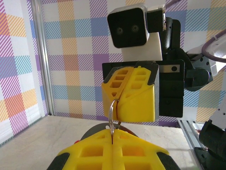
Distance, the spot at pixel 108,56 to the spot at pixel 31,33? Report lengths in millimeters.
422 mm
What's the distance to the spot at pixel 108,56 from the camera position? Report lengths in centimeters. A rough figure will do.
72 cm
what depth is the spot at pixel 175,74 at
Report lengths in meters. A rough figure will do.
0.16 m
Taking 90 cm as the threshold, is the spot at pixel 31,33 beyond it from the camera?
no
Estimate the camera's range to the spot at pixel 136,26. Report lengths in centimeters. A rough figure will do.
15 cm
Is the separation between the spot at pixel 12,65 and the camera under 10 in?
no
